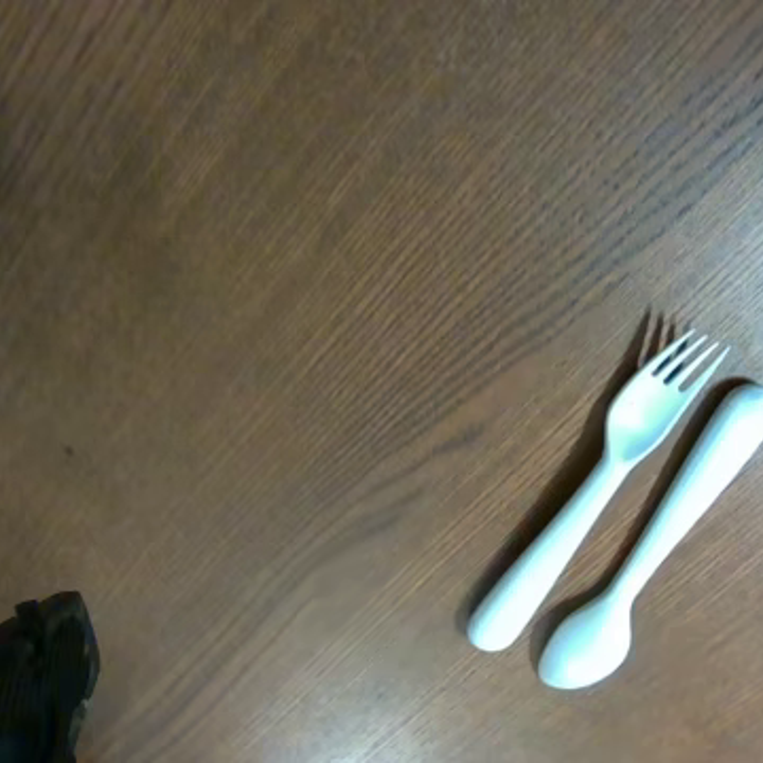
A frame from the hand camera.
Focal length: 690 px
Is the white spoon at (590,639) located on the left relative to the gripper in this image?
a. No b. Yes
a
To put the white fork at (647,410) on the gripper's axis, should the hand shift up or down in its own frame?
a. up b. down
b
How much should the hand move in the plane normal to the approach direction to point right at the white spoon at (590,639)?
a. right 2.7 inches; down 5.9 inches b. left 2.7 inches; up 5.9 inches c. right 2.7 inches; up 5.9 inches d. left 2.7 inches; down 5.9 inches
a
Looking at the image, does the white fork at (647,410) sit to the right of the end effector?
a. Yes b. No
a
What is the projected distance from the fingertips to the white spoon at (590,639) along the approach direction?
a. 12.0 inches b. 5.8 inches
b
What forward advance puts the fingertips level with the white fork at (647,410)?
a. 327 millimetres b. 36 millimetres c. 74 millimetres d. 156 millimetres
d
